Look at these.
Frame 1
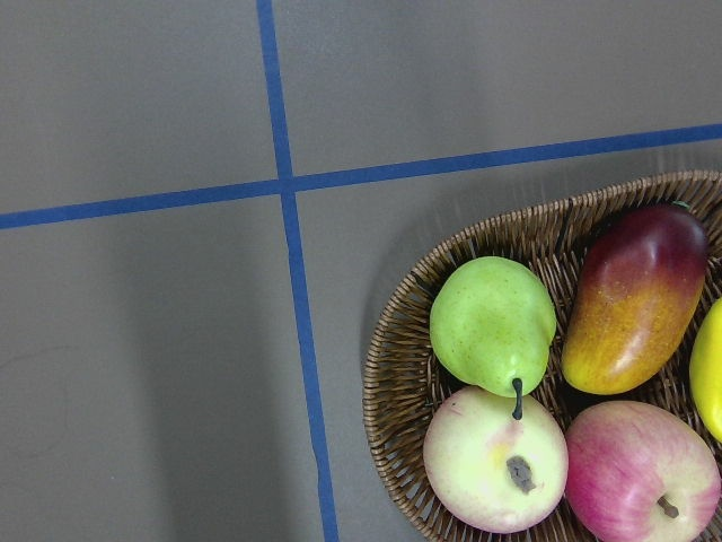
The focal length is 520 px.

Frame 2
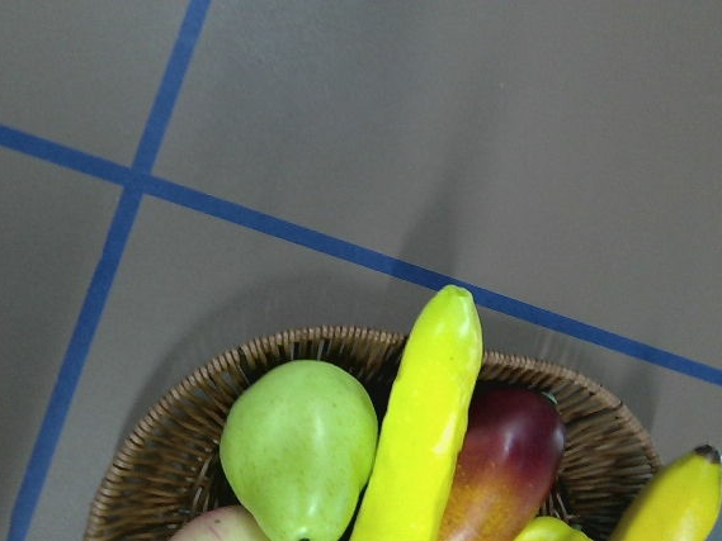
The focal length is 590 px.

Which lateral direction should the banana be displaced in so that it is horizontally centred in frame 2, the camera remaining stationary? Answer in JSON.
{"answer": "left"}

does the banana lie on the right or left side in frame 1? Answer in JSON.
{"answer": "right"}

